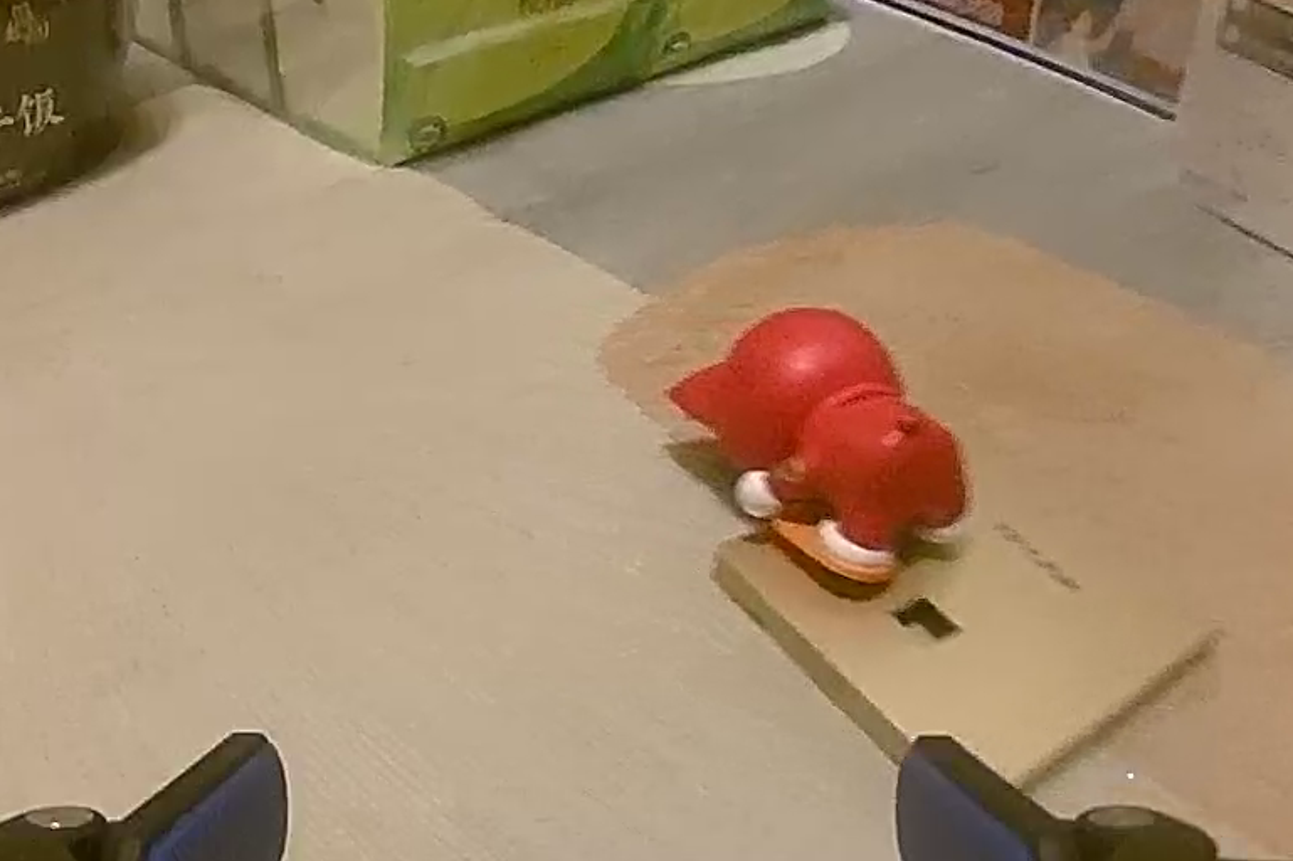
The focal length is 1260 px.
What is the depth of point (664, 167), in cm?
44.1
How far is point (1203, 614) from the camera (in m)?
0.276
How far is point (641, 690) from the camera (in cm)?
25.5
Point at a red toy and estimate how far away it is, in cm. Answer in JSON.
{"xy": [819, 427], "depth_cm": 26.9}
